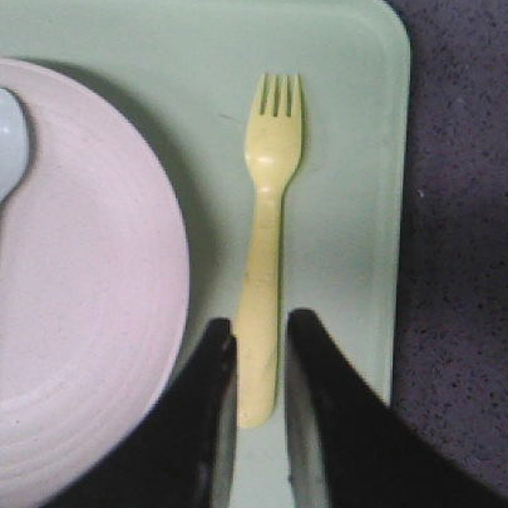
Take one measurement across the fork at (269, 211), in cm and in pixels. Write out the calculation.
Real size: about 15.8 cm
Edge pixels: (257, 425), (277, 75)
Size in the image = sqrt((277 - 257)^2 + (425 - 75)^2) = 351 px
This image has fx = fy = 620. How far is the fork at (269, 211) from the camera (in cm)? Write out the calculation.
Depth = focal length * real size / size in the image = 620 * 15.8 / 351 = 27.9 cm
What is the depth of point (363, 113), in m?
0.289
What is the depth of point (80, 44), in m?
0.302
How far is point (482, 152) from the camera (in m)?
0.285
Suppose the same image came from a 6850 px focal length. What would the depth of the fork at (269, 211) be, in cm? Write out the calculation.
Depth = focal length * real size / size in the image = 6850 * 15.8 / 351 = 308.3 cm
